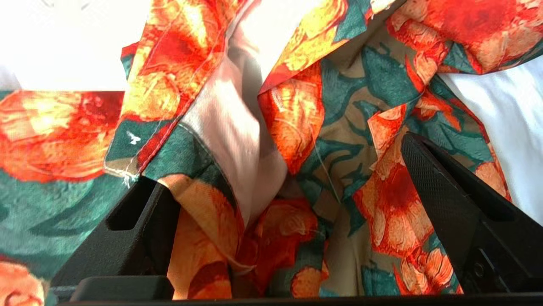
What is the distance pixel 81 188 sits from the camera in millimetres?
152

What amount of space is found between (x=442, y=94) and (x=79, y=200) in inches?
11.45

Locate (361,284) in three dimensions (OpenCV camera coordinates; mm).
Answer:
(65, 90, 191)

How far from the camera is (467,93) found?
0.263 m

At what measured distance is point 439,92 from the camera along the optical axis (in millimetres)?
249

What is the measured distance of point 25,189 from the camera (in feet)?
0.468

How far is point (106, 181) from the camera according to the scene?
156mm

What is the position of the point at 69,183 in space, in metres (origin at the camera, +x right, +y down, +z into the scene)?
(-0.110, 0.015, 0.152)

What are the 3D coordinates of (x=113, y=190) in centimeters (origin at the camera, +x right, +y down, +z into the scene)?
(-8.7, 1.9, 15.4)

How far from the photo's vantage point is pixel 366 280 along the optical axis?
197 mm

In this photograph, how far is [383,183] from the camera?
0.216 meters

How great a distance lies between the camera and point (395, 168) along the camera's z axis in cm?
21.7

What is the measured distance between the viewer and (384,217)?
213mm
